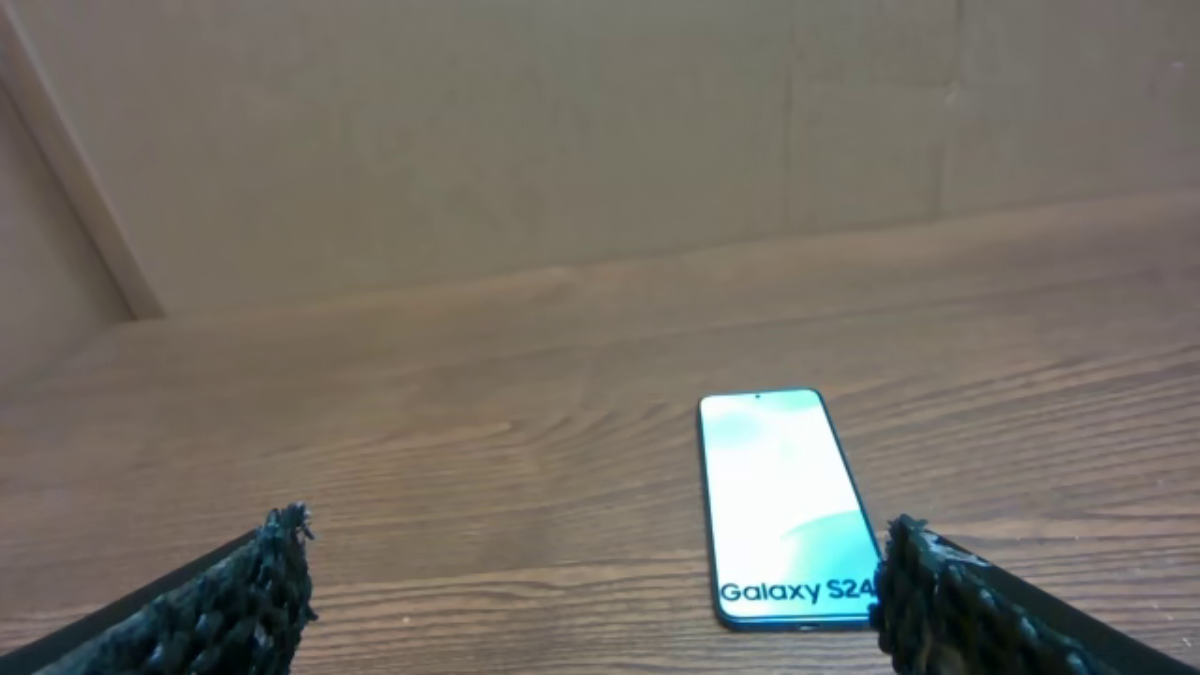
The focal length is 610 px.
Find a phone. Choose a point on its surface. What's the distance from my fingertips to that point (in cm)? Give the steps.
Where the fingertips would meet: at (595, 554), depth ≈ 9.5 cm
Phone: at (794, 550), depth ≈ 27.9 cm
Forward = object depth − fingertip depth = 27.9 − 9.5 = 18.4 cm
Right of the fingertips ≈ 8.9 cm
Down from the fingertips ≈ 6.3 cm
Total distance = √(forward² + right² + down²) = √(18.4² + 8.9² + 6.3²) = 21.4 cm
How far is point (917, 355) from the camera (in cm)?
40.7
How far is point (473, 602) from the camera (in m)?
0.29
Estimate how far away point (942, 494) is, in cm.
30.5
